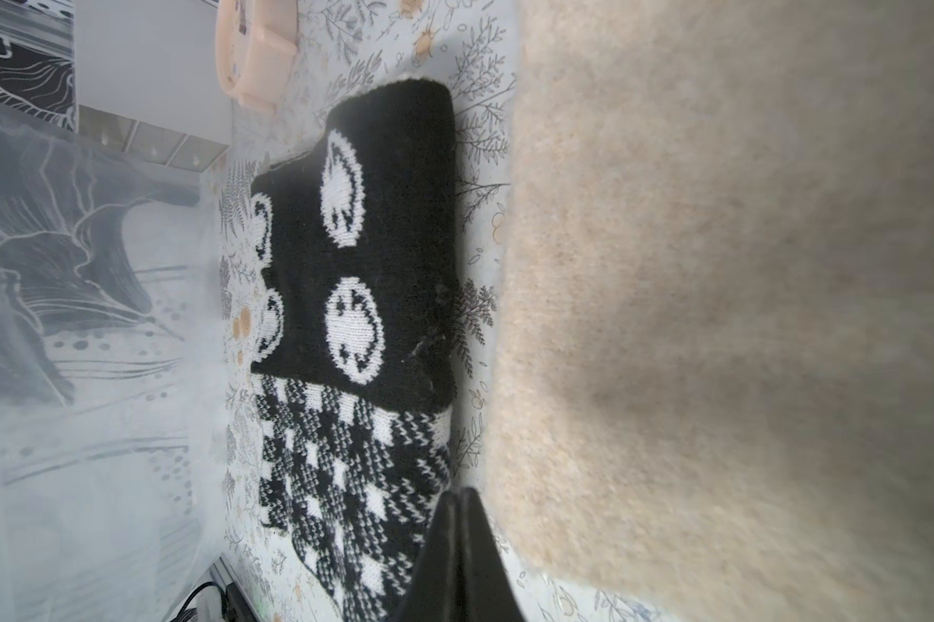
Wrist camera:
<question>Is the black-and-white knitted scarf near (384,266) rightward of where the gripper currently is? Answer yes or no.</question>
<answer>No</answer>
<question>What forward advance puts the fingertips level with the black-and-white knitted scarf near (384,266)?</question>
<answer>11.2 centimetres</answer>
